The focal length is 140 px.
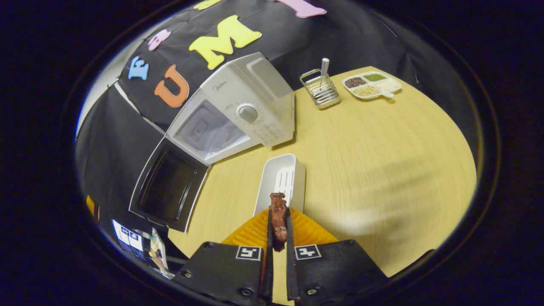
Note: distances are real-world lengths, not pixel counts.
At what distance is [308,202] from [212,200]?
31.9 centimetres

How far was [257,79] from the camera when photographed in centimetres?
23.0

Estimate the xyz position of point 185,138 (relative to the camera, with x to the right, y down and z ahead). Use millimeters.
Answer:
(-318, -74, 419)

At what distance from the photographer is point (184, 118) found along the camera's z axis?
31.9 cm

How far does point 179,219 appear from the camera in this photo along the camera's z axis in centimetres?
36.4

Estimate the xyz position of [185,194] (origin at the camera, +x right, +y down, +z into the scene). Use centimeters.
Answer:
(-33.0, 16.2, 41.6)

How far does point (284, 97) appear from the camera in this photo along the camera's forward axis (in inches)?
12.79

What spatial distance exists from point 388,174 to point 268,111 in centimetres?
24.5

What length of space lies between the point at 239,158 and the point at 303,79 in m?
0.521

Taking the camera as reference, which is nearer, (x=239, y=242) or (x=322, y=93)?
(x=239, y=242)

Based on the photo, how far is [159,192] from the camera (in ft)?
1.099

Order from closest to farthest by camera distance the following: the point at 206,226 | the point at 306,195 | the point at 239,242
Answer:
the point at 239,242 < the point at 306,195 < the point at 206,226

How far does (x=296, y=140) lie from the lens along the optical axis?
328 millimetres

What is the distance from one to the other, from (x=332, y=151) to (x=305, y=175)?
0.243 feet

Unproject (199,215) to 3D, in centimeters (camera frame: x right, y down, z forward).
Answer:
(-25.2, 23.3, 38.1)

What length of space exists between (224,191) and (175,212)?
243mm

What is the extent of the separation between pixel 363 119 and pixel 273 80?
24.6 centimetres

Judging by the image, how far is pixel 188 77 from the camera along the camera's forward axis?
1.850ft

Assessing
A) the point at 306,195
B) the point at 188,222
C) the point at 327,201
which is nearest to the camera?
the point at 327,201

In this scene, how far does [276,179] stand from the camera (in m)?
0.265

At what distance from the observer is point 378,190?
15.1 centimetres

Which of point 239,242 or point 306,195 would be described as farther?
point 306,195

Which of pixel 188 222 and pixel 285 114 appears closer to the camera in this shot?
pixel 285 114
